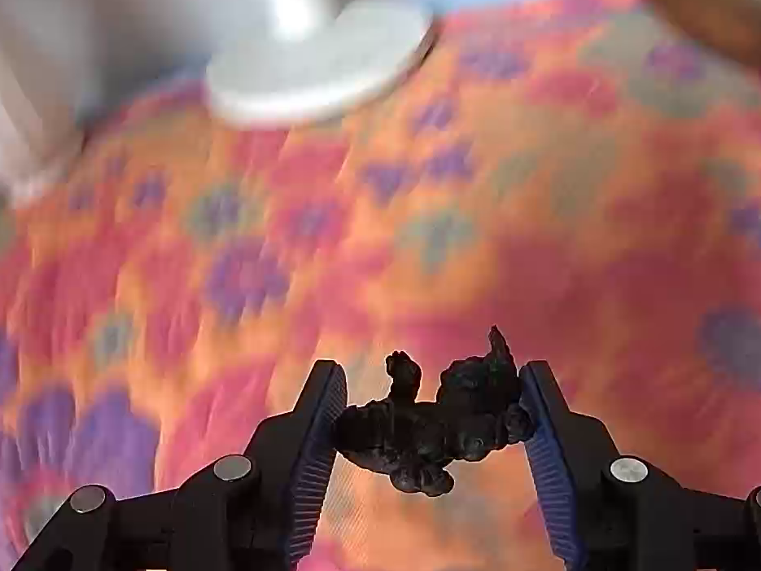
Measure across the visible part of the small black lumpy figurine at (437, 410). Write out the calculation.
Physical span ≈ 4.3 cm
Edges: (357, 466), (513, 359)
Apparent span = √((513 − 357)² + (466 − 359)²) = 189 px
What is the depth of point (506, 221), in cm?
20.0
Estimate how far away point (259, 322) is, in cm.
17.9
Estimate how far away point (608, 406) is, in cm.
14.0
